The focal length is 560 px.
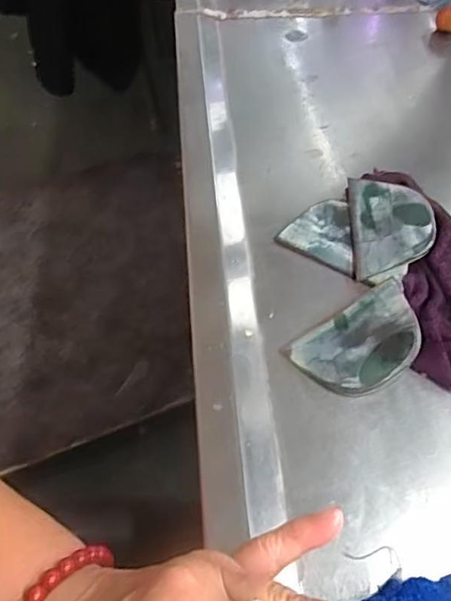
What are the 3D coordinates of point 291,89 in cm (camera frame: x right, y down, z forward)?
(6.6, -21.1, 53.0)

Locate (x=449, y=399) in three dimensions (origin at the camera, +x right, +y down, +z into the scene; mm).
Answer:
(139, 60, 340)

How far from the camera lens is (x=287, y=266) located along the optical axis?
15.91 inches

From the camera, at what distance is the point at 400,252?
1.250 ft

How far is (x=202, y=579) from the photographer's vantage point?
24.1cm

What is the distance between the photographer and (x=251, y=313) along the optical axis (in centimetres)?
37.6

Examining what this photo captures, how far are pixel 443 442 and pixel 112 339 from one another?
2.583 feet

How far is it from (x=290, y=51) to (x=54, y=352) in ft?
2.281

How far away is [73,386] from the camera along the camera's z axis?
3.302ft

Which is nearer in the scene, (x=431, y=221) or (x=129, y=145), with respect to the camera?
(x=431, y=221)

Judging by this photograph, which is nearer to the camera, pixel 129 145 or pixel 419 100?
pixel 419 100

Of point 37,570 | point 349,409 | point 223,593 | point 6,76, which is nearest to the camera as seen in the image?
point 223,593

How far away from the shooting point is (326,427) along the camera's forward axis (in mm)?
339

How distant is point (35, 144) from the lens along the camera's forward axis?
61.06 inches

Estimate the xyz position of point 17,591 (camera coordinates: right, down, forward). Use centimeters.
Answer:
(-8.5, 12.0, 26.5)

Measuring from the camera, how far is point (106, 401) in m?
0.992

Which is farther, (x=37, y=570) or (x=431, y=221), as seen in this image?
(x=431, y=221)

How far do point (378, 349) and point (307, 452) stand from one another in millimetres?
76

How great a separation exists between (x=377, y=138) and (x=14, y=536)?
0.476m

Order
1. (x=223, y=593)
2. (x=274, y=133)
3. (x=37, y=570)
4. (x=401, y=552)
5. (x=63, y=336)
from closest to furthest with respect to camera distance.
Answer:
1. (x=223, y=593)
2. (x=37, y=570)
3. (x=401, y=552)
4. (x=274, y=133)
5. (x=63, y=336)

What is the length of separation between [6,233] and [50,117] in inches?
18.93

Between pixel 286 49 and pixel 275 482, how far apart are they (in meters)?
0.417

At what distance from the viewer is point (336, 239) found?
40.2 centimetres
